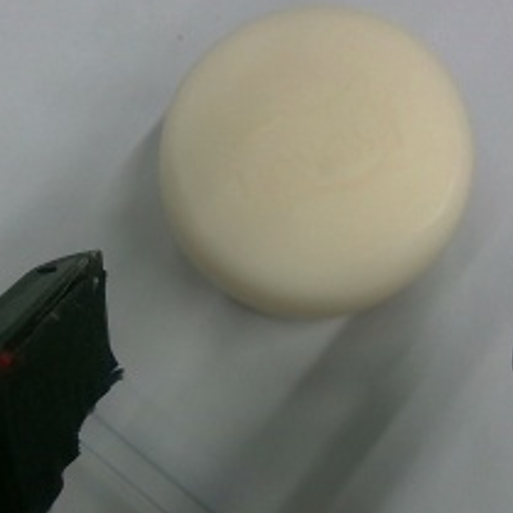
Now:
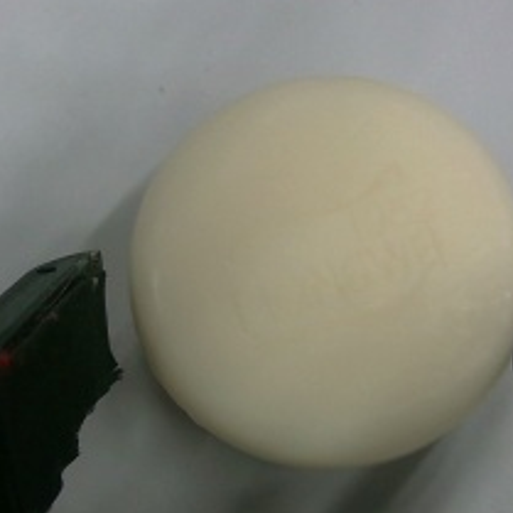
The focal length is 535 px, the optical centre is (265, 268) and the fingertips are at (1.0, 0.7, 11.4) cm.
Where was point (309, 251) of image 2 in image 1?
[295, 139]
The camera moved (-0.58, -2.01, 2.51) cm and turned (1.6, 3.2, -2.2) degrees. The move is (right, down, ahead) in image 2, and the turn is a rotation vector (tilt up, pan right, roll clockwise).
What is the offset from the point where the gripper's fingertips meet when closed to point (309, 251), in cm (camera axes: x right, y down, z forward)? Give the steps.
Match in image 1: (295, 139)
Lens distortion: small
Corrected for the turn = (295, 139) rotated by (-1.6, -3.2, 2.2) degrees = (270, 156)
Shift in y = 156 - 251 = -95 px
Pixels from centre = 156 - 268 = -112 px
Depth = (focal length × move down - pixels from centre × move ahead) / shift = (535 × (-2.01) - (-112) × 2.51) / (-95) = (-1075.35 - (-281.12)) / (-95) = -794.23 / (-95) = 8.4 cm
Right of the camera = (x - centre x) × depth / focal length = (309 - 265) × 8.4 / 535 = 0.7 cm
Down from the camera = (y - centre y) × depth / focal length = (251 - 268) × 8.4 / 535 = -0.3 cm
Offset = (right, down, depth) - fingertips = (0.7, -0.3, 8.4) - (1.0, 0.7, 11.4) = (-0.3, -1.0, -3.0) cm
Would the fingertips close on that exact spot? no
